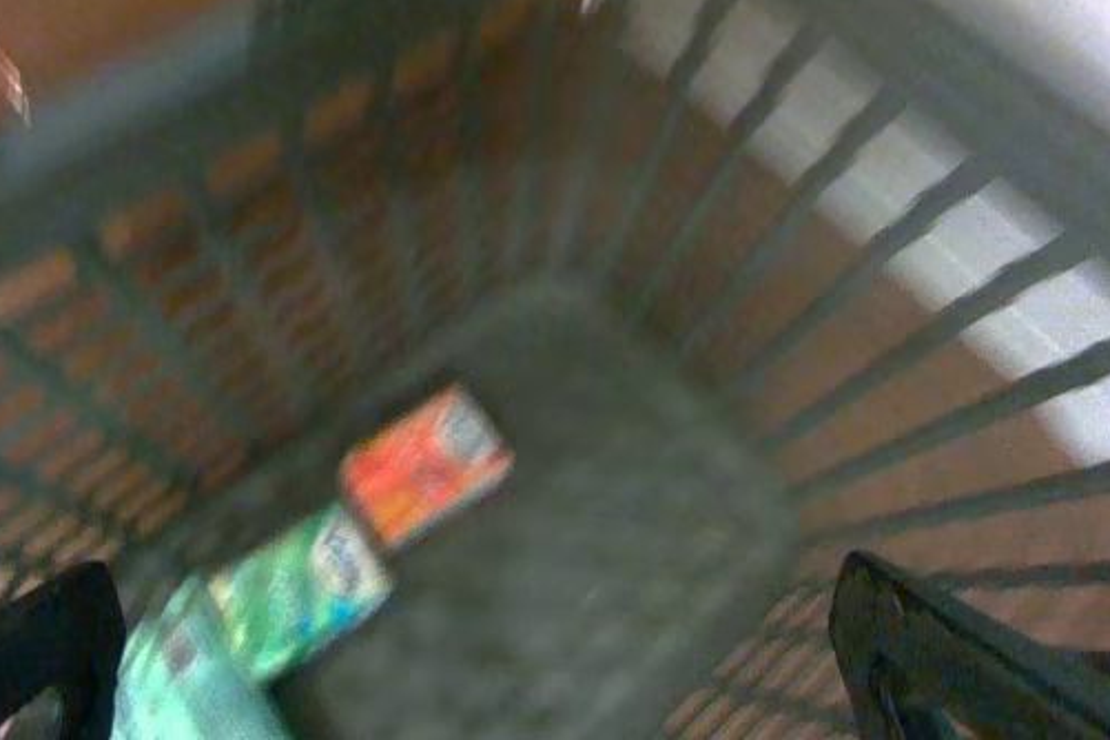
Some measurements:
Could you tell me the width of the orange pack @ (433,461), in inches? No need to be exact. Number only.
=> 2
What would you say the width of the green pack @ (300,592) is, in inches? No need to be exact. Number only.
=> 2
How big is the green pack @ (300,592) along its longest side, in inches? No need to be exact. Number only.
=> 3
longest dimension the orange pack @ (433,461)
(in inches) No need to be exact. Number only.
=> 3
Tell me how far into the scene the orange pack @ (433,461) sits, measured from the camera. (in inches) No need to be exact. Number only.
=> 15
